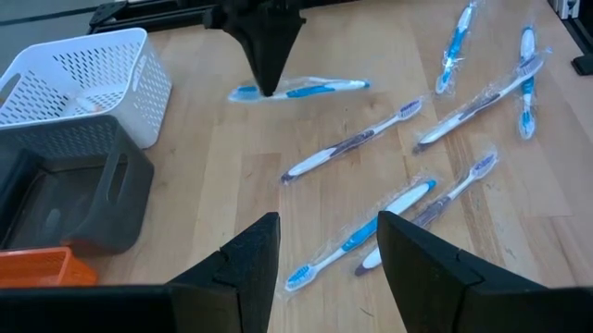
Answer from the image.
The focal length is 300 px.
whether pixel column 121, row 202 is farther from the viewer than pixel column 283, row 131 no
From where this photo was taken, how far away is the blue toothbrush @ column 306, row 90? 38.7 centimeters
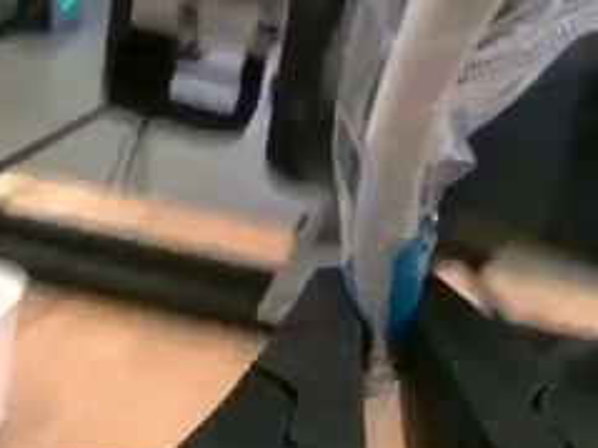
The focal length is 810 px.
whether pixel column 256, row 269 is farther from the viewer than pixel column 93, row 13 no
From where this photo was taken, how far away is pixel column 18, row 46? 450.5 centimeters
